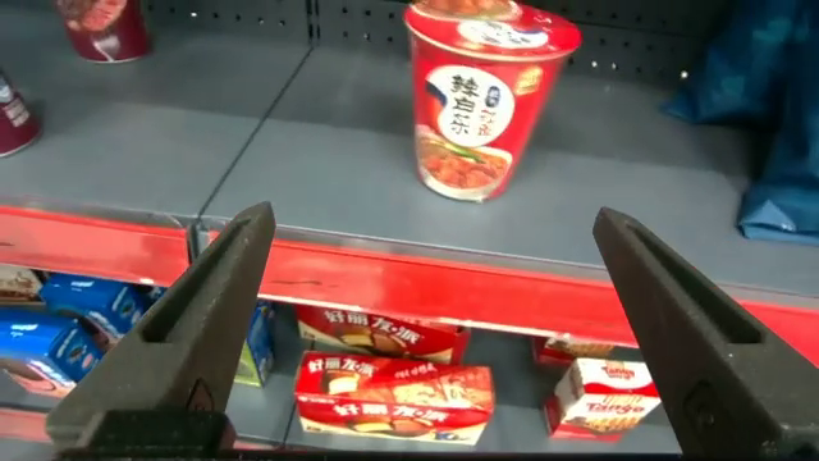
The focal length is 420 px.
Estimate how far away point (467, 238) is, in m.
0.269
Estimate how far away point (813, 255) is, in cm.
28.2
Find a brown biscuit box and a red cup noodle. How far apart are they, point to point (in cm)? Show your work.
Brown biscuit box: pixel (367, 333), depth ≈ 60.8 cm
Red cup noodle: pixel (104, 21), depth ≈ 37.6 cm
Offset in the image plane ≈ 40.0 cm
Depth offset = 60.8 - 37.6 = 23.2 cm
Total distance = √(offset in the image plane² + depth offset²) = √(40.0² + 23.2²) = 46.2 cm
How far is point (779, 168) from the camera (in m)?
0.302
